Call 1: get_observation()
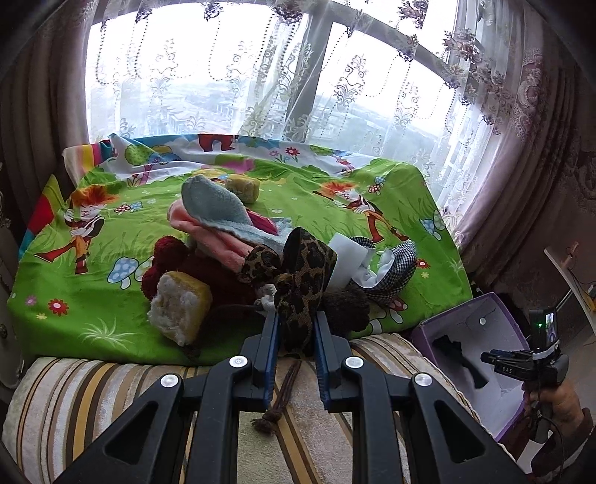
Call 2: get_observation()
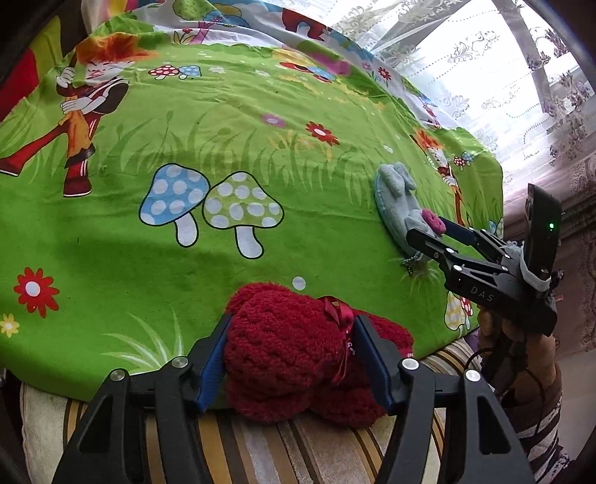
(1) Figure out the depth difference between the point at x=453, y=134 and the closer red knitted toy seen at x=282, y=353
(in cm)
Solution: 32.7cm
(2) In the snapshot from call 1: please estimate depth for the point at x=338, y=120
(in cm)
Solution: 66.5cm
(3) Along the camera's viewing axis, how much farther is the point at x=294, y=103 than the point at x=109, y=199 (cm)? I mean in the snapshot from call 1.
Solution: 22.5cm
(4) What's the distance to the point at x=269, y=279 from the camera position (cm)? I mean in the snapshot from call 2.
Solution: 14.9cm
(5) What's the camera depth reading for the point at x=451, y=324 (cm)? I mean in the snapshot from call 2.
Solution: 23.3cm
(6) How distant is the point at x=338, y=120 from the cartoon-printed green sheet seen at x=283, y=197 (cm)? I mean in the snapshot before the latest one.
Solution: 41.8cm
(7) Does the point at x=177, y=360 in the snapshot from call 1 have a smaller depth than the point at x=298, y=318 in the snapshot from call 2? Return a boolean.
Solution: false
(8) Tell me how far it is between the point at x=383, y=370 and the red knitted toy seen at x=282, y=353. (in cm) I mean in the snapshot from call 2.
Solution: 4.2cm
